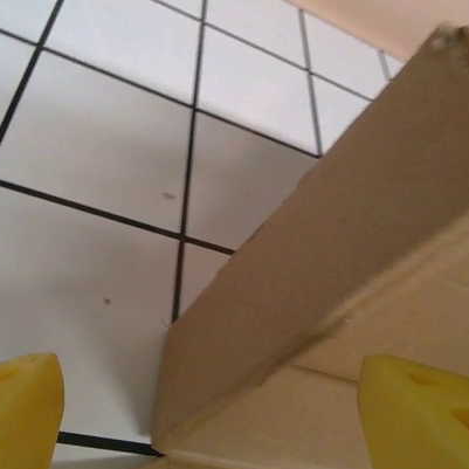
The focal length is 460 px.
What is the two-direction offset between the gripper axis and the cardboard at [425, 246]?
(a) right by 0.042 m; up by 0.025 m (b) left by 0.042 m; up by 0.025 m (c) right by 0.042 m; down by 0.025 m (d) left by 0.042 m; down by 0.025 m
(a)
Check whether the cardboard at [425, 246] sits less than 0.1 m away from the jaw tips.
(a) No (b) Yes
(b)
